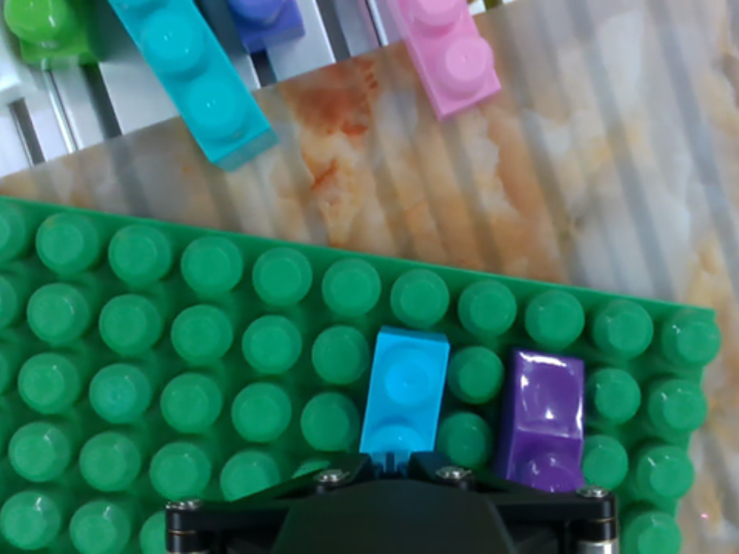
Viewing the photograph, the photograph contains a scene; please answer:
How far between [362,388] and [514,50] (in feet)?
0.61

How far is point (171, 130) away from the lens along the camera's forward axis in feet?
1.16

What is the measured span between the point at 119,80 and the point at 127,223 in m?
0.08

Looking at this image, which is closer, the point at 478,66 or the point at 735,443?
the point at 478,66

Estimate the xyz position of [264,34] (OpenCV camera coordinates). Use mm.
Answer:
(-50, -115, 336)

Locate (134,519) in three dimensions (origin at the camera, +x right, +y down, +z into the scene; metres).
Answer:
(-0.109, 0.113, 0.327)

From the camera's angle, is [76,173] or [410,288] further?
[76,173]

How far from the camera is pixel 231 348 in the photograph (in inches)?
12.90

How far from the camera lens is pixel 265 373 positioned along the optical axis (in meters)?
0.33

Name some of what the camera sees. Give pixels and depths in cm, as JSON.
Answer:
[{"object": "green baseplate", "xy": [128, 354], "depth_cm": 32.0}, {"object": "purple brick", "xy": [541, 419], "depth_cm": 30.0}, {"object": "pink brick", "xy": [447, 56], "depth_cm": 31.4}, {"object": "light-blue brick", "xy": [402, 391], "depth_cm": 28.6}, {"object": "teal brick", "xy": [190, 77], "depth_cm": 30.8}]

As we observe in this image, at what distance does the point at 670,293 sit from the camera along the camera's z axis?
35.8cm

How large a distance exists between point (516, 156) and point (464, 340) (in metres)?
0.10

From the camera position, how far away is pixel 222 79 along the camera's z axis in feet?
1.02

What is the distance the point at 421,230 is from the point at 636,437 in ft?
0.48

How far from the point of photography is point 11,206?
1.033 ft

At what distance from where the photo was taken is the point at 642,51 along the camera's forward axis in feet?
1.16

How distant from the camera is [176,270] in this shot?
0.33m
